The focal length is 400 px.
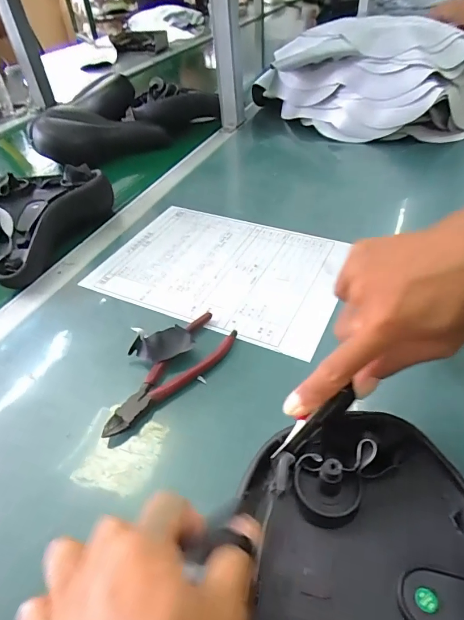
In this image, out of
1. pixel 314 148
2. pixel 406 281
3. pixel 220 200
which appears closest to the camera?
pixel 406 281

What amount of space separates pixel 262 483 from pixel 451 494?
11.0 centimetres

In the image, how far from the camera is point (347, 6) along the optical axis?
2.207 meters

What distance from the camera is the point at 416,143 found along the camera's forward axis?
75.4 cm

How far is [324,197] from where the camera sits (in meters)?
0.770

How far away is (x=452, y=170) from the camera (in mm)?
776

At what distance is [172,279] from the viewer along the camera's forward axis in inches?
19.11

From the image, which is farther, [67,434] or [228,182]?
[228,182]

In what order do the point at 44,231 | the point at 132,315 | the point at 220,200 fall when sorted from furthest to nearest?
the point at 220,200, the point at 44,231, the point at 132,315

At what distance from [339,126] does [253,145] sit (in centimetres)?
18.1

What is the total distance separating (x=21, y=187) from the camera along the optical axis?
606 millimetres

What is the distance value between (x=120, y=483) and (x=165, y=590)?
17.1 cm

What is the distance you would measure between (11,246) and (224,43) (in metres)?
0.558

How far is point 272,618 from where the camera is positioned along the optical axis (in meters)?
0.205

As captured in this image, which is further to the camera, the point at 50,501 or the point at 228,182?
the point at 228,182

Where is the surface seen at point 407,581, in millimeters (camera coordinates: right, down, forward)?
(92, 142, 207)

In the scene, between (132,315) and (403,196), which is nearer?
(132,315)

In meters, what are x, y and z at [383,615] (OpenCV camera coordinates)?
(0.077, 0.155, 0.202)

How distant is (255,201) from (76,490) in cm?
60.3

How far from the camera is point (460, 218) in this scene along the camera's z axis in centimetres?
22.4

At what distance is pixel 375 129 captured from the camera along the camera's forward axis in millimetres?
742

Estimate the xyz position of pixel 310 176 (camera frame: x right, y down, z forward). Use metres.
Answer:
(0.157, -0.267, 0.783)

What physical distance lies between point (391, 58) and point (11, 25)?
2.844ft
